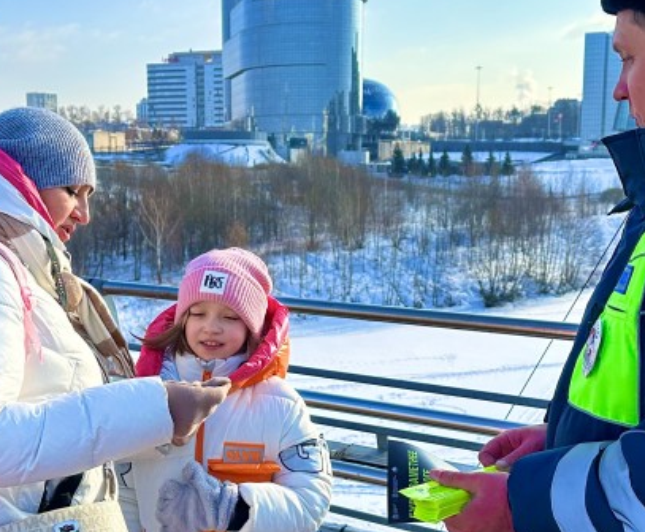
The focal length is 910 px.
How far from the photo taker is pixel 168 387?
1.81 meters

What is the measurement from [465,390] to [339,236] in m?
37.7

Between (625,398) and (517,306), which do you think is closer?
(625,398)

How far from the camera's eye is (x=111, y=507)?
1.80 meters

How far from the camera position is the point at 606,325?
4.47 feet

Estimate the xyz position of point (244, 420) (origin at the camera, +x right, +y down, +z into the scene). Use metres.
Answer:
(-0.19, 0.38, 2.23)

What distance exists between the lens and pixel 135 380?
68.6 inches

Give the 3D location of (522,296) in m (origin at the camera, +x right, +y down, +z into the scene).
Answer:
(7.60, 1.19, 33.95)

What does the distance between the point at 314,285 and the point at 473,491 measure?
3442 cm

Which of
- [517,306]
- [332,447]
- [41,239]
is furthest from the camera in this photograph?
[517,306]

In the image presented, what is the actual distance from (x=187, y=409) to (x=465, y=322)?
1.42 metres

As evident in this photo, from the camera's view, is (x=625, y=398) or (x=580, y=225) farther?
(x=580, y=225)

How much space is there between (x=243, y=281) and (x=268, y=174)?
146ft

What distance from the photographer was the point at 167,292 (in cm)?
383

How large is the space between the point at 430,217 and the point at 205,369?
40028mm

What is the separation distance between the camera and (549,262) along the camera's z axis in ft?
116

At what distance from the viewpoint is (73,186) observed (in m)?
2.03

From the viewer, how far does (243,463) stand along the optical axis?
222cm

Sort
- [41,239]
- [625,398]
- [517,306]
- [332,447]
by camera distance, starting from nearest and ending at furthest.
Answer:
[625,398], [41,239], [332,447], [517,306]

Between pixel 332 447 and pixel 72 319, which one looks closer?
pixel 72 319

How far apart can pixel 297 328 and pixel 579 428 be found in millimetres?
24209

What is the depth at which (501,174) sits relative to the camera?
169 ft

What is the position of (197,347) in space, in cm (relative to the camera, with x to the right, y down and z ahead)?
(-32, 21, 233)
